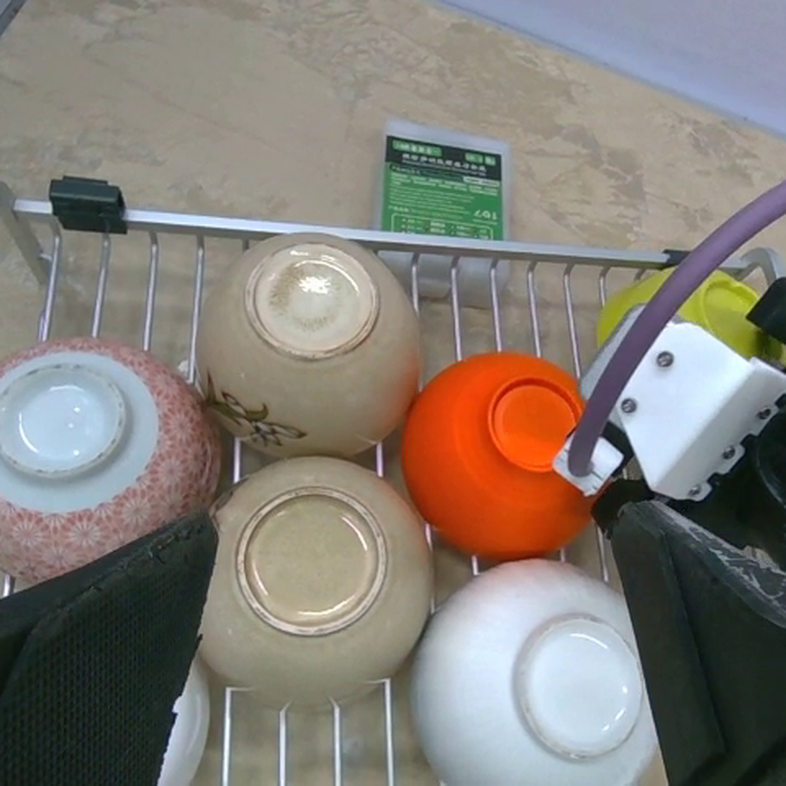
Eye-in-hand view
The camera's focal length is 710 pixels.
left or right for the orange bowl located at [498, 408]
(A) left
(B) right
B
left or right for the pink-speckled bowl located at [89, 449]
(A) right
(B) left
B
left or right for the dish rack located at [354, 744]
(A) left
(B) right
A
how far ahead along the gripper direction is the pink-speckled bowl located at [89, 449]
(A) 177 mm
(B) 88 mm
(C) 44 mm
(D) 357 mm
B
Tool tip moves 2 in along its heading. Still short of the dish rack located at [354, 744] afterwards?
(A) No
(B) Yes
A
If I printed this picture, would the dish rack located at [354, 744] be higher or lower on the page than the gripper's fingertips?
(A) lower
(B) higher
A
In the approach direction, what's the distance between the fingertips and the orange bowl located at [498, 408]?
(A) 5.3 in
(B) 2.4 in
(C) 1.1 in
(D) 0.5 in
A
